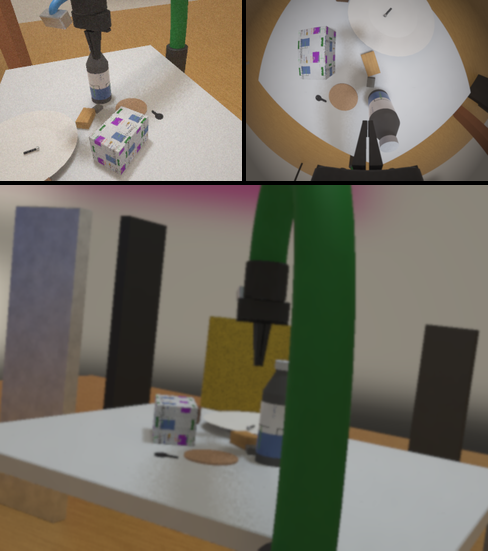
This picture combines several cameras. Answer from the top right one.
What lateral and vertical jog brings the TCP onto the line toward the box at (316, 53)? (in inches)
4.0 inches left and 3.9 inches up, roughly.
The gripper needs to line up with the coaster at (343, 97); what side-to-side move does that take? (in inches)
2.8 inches left, more or less.
Operator question: is the key at (319, 98) to the gripper's left in this view? Answer yes or no.
yes
Can you tell how far the coaster at (343, 97) is from the camera? (in inches)
It's about 10.9 inches away.
Is the plate at (394, 28) located at the right of the gripper, in this picture? Answer yes or no.
yes
Should the hand be moved left or right to match up with the bottle at (384, 120)?
Going by the photo, right.
